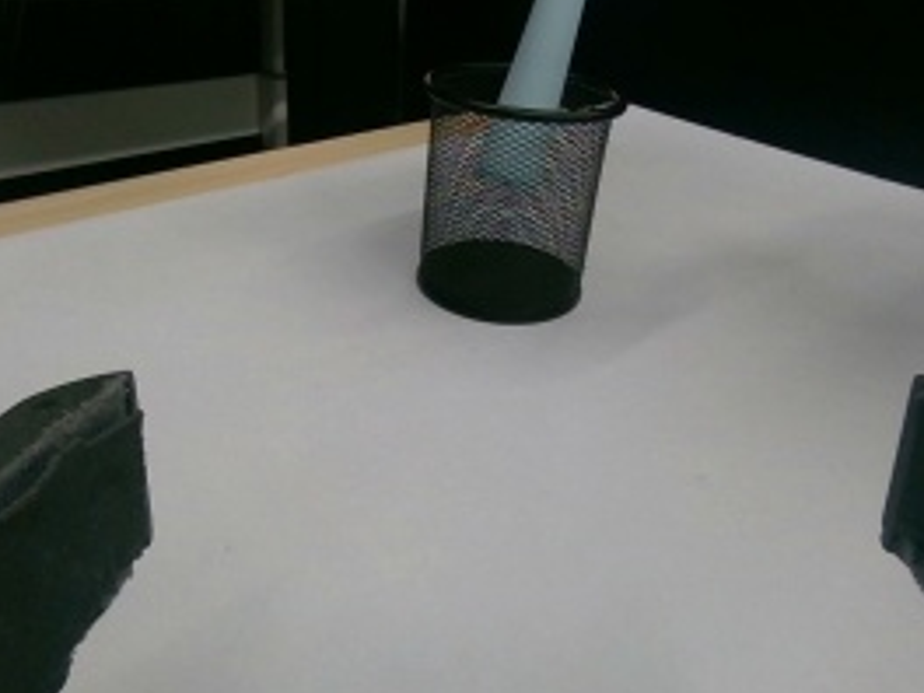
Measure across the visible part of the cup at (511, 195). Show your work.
Physical size: about 7.4 cm
Opposite edges: (429, 183), (592, 208)
Size in the image = sqrt((592 - 429)^2 + (208 - 183)^2) = 165 px
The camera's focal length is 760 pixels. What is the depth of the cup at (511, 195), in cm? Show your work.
Distance = focal length * physical size / size in the image = 760 * 7.4 / 165 = 34.1 cm
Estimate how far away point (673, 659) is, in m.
0.210
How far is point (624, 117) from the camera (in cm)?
69.8
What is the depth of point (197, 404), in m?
0.285
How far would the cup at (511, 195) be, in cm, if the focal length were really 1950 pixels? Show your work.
Distance = focal length * physical size / size in the image = 1950 * 7.4 / 165 = 87.5 cm
